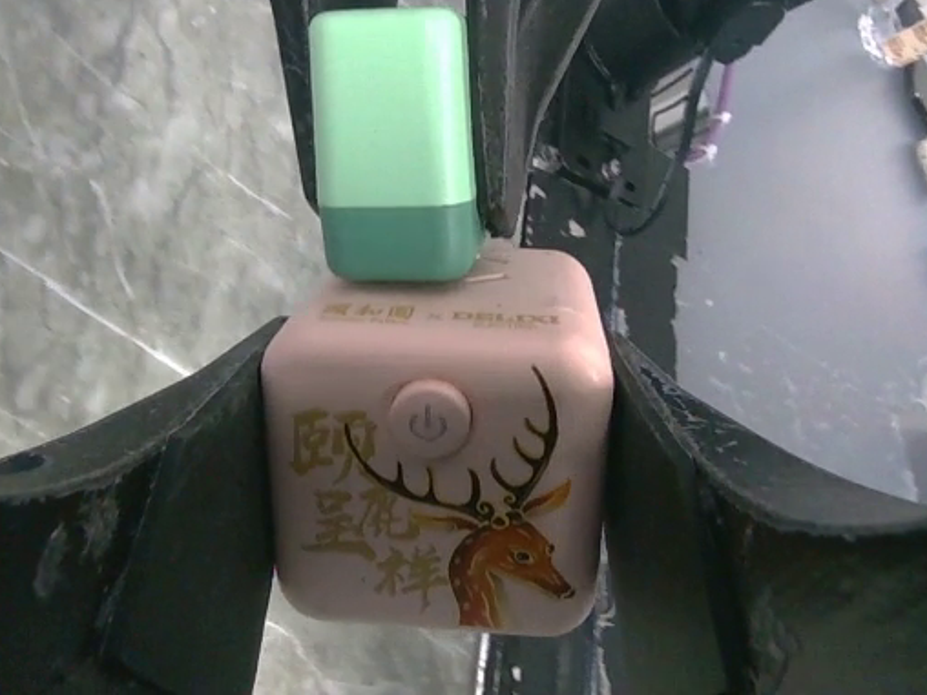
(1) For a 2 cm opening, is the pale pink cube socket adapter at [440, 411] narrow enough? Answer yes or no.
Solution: no
